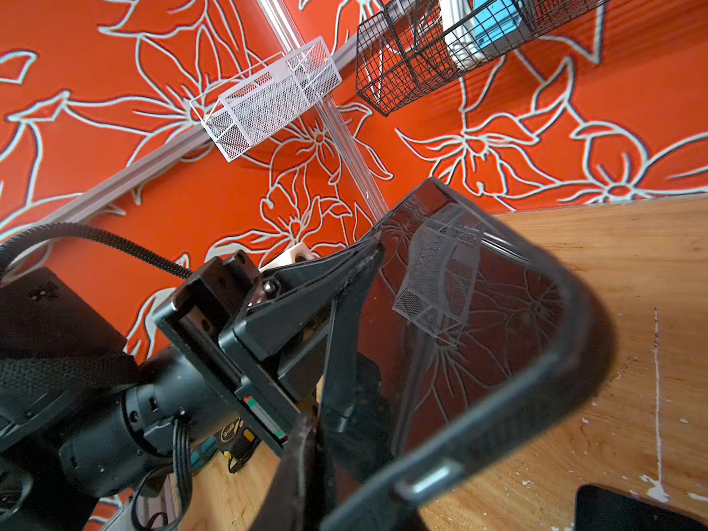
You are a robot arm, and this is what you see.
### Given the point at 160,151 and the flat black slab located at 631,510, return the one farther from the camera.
The point at 160,151.

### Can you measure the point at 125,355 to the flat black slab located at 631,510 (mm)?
350mm.

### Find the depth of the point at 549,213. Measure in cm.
52.1cm.

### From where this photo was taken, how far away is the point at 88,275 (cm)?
48.6cm.

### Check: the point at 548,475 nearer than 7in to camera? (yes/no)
No.

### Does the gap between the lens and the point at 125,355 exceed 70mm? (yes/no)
Yes.

